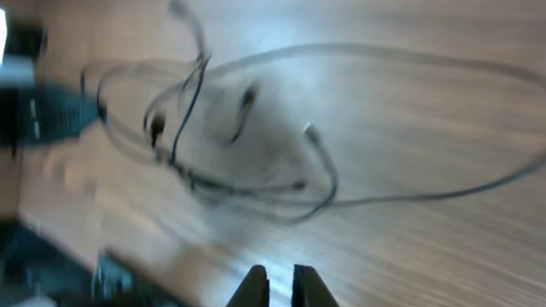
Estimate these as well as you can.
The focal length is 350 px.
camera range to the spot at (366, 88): 41.0 centimeters.
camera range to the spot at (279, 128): 47.7 centimeters.
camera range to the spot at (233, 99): 51.9 centimeters.
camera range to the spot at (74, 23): 75.6 centimeters.
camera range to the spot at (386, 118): 39.8 centimeters.
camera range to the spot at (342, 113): 42.7 centimeters.
